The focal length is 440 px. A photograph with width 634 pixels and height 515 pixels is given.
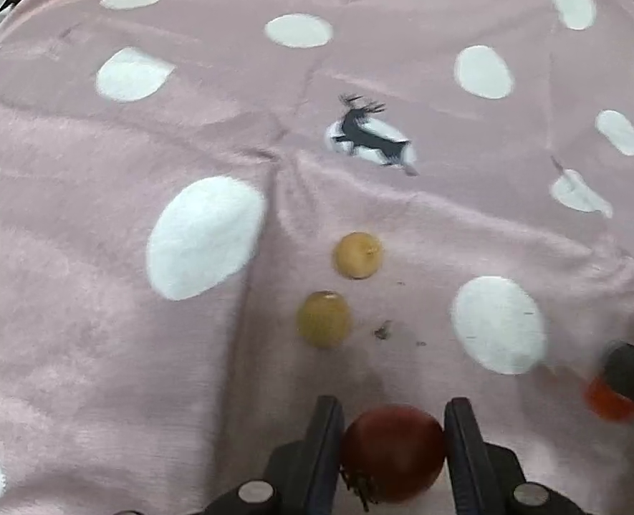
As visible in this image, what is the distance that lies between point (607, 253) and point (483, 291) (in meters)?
0.107

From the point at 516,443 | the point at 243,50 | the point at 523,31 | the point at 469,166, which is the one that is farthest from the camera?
the point at 523,31

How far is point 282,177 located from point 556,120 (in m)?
0.336

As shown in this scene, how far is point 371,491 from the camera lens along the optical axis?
0.100 meters

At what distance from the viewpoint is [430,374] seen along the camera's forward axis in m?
0.216

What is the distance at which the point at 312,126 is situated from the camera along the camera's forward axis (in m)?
0.318

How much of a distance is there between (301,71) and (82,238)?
0.239 meters

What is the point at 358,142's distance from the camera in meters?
0.319

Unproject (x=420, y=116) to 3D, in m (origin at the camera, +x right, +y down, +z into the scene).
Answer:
(0.086, -0.124, 0.361)

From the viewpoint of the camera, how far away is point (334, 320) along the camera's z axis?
20.3 centimetres

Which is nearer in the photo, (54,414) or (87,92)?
(54,414)

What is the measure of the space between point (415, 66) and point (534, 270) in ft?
0.786

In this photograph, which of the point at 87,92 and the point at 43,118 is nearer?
the point at 43,118

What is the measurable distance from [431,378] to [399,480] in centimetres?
12.3

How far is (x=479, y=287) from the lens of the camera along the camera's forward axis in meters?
0.263

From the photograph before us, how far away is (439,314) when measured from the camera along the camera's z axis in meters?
0.243

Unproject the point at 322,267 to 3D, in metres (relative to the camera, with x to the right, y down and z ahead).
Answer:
(0.003, 0.005, 0.243)

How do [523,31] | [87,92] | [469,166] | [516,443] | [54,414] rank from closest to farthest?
[54,414] → [516,443] → [87,92] → [469,166] → [523,31]

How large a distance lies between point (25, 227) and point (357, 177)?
0.195 m

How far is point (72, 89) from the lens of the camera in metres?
0.283

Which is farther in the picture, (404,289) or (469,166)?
(469,166)

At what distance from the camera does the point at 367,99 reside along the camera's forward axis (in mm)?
358

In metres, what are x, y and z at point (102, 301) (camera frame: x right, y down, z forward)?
(-0.107, 0.019, 0.199)
